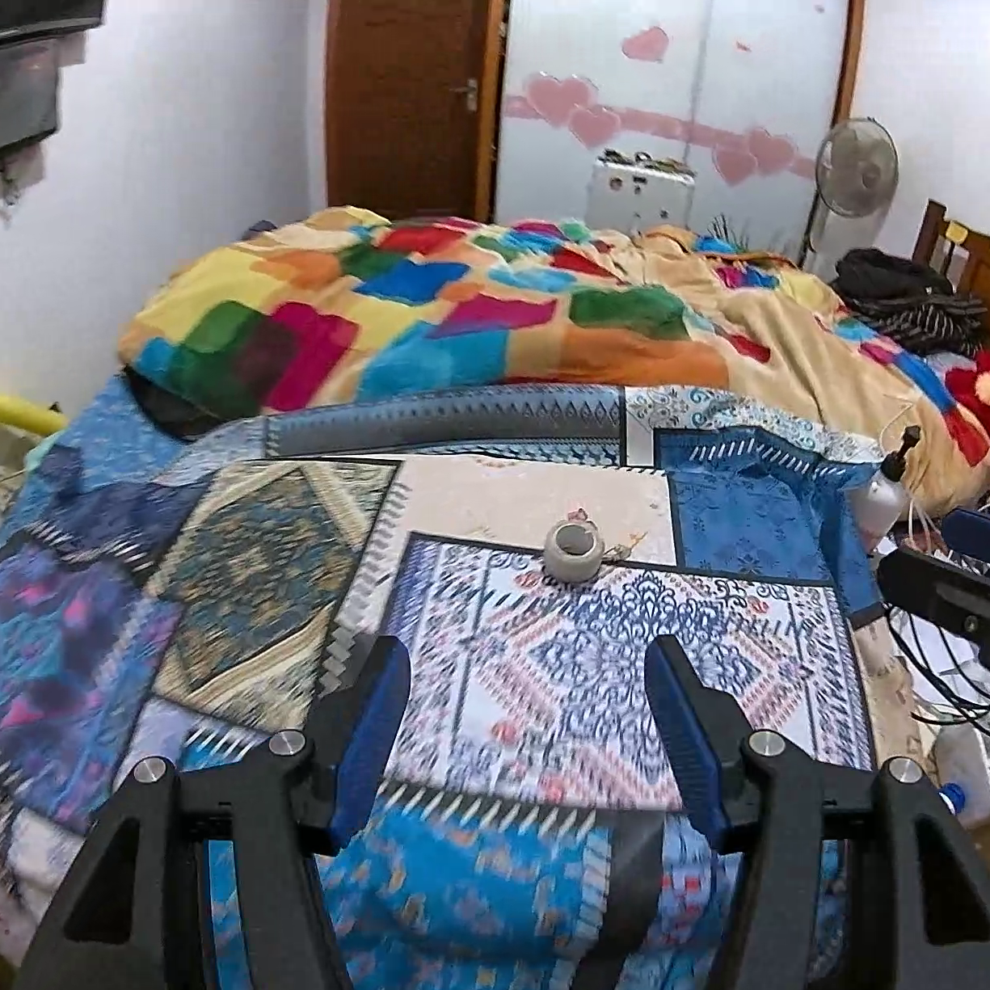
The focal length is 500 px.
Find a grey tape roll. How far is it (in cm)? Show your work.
Pixel: (574, 550)
Edge pixels: (568, 584), (579, 519)
Size in pixels = √((579 - 568)² + (584 - 519)²) = 66 px
Physical size ≈ 4.4 cm
Distance = focal length × physical size / size in pixels = 500 × 4.4 / 66 = 33.3 cm
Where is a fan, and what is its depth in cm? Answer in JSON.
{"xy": [855, 174], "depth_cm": 112.4}
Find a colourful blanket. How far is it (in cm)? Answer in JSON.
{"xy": [447, 316], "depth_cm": 57.7}
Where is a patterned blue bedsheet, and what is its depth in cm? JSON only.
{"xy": [245, 558], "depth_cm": 32.8}
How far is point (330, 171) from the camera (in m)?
2.055
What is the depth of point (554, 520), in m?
0.368
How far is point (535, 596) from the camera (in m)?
0.321
